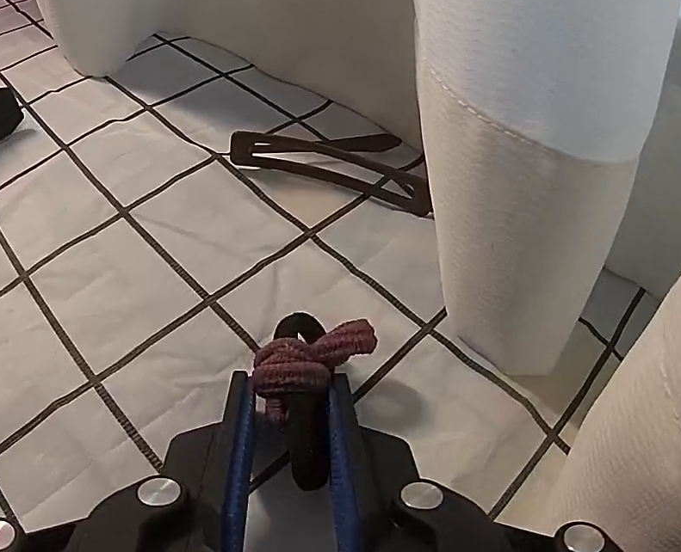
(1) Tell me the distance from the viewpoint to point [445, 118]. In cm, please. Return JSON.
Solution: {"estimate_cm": 11.1}
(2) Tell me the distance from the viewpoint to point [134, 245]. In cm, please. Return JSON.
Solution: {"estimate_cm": 15.5}
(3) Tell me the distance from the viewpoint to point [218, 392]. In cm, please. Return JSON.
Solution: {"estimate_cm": 12.9}
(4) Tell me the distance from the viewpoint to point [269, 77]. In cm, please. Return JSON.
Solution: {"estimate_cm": 22.1}
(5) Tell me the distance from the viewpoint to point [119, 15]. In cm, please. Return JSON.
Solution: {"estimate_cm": 20.1}
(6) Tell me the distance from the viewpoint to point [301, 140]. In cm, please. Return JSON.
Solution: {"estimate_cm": 17.6}
